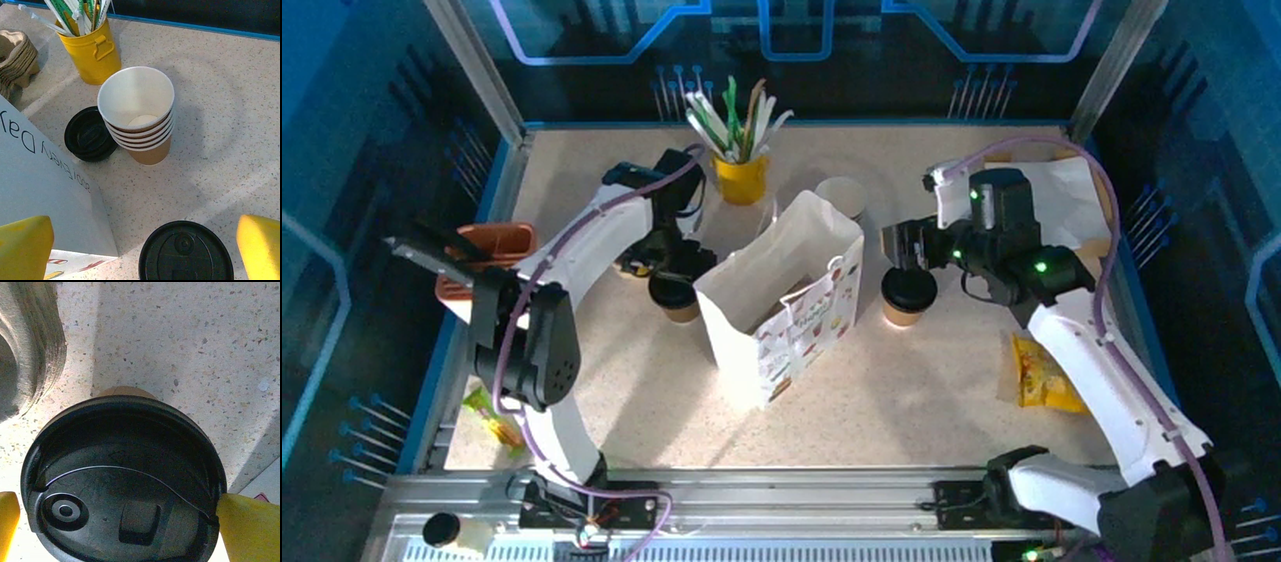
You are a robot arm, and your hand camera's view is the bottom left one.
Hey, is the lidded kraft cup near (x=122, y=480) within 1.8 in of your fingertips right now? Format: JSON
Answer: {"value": true}
